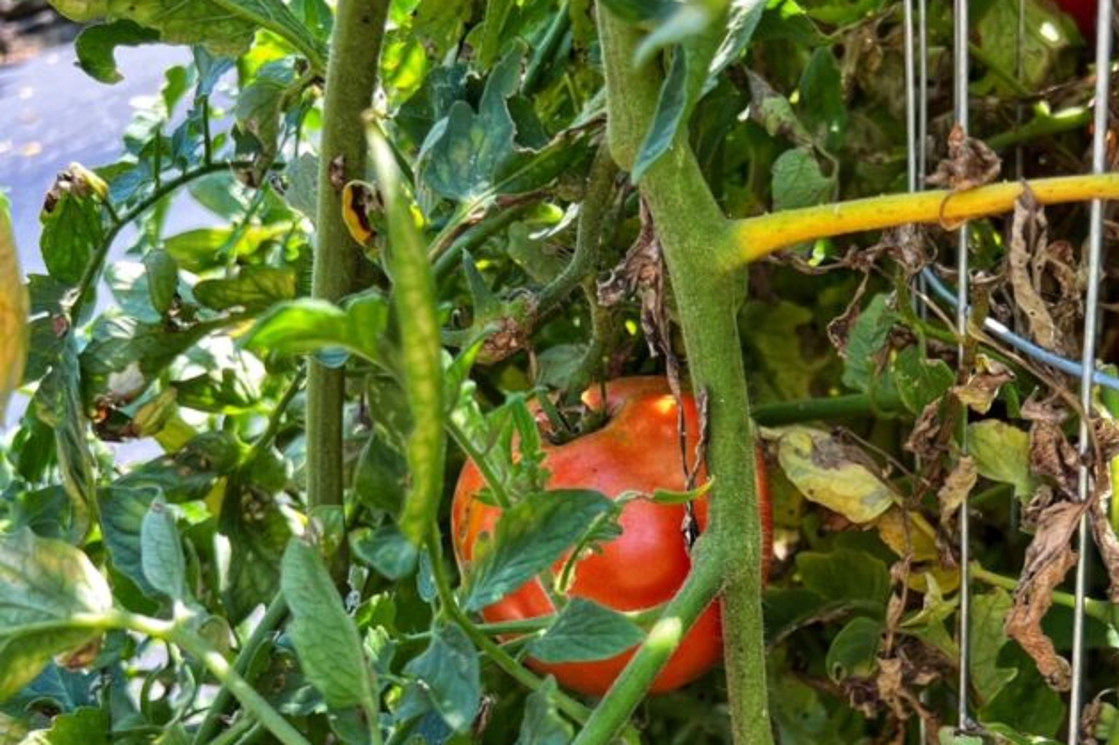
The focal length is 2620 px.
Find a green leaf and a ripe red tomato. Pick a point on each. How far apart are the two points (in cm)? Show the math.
Green leaf: at (413, 345), depth ≈ 49.9 cm
Ripe red tomato: at (643, 523), depth ≈ 73.4 cm
Gap across the image ≈ 4.6 cm
Depth gap = 73.4 − 49.9 = 23.5 cm
Total distance = √(gap across the image² + depth gap²) = √(4.6² + 23.5²) = 23.9 cm
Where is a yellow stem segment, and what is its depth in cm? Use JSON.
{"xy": [918, 208], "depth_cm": 62.7}
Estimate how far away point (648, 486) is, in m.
0.742
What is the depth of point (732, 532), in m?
0.693
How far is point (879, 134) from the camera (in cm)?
91.6
